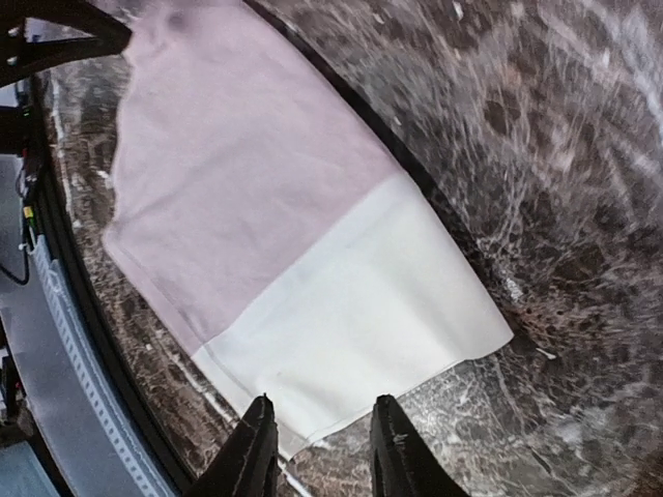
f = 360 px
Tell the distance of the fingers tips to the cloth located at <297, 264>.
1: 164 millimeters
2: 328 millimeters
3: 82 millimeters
3: 82 millimeters
